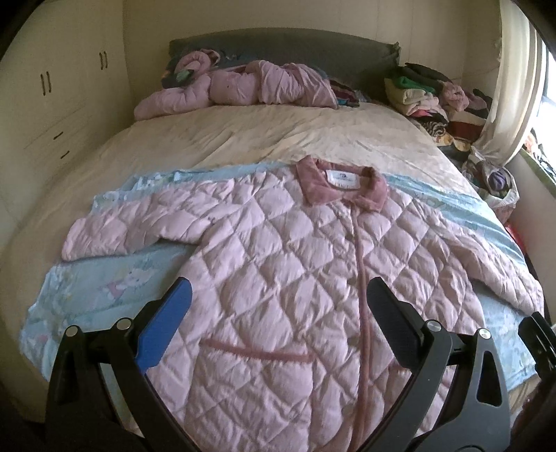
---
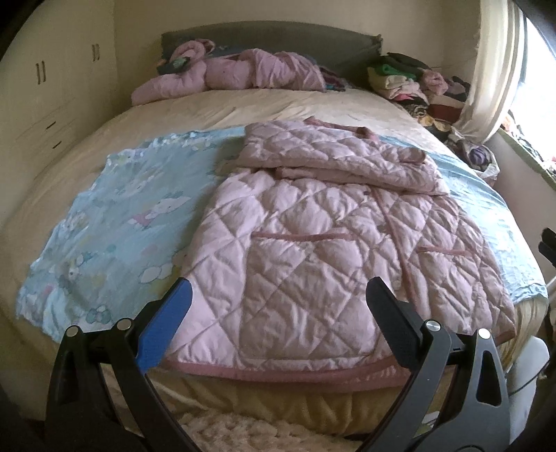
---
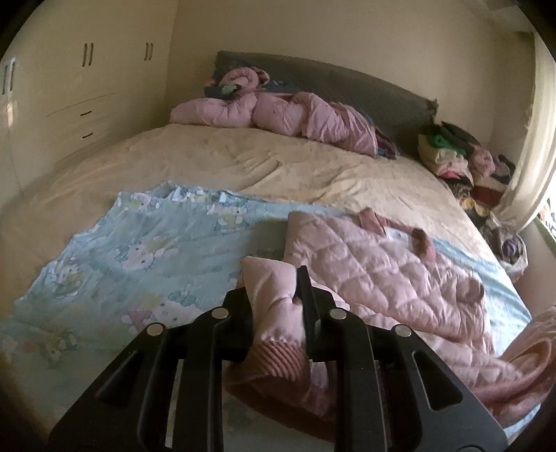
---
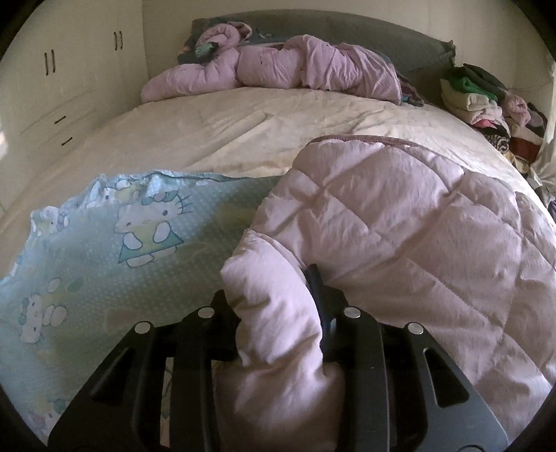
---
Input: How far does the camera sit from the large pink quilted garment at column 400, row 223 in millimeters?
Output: 104
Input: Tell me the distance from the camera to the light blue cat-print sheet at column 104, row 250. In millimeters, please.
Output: 172
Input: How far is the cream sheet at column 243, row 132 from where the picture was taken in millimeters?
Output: 402
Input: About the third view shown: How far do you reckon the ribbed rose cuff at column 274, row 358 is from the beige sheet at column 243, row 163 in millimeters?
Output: 761
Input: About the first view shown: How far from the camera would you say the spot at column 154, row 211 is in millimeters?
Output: 405
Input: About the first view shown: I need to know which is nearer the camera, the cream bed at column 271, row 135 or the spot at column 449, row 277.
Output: spot at column 449, row 277
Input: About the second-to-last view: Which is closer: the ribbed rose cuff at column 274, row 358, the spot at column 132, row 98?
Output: ribbed rose cuff at column 274, row 358
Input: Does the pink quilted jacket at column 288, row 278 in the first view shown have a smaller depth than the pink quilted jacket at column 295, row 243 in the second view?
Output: Nope.
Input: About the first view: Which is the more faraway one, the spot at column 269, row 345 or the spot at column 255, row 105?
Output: spot at column 255, row 105
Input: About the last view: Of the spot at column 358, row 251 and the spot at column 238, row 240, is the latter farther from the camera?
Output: Yep.
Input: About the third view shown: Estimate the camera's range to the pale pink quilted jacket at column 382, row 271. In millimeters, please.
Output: 306
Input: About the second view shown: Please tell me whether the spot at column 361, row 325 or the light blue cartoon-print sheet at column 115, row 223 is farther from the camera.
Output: light blue cartoon-print sheet at column 115, row 223
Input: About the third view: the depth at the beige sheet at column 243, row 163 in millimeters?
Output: 765
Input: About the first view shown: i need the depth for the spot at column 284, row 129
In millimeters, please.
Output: 851
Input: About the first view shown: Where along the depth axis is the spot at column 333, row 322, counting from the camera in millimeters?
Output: 268
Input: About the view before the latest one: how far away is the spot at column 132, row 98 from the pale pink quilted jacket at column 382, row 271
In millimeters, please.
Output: 2445
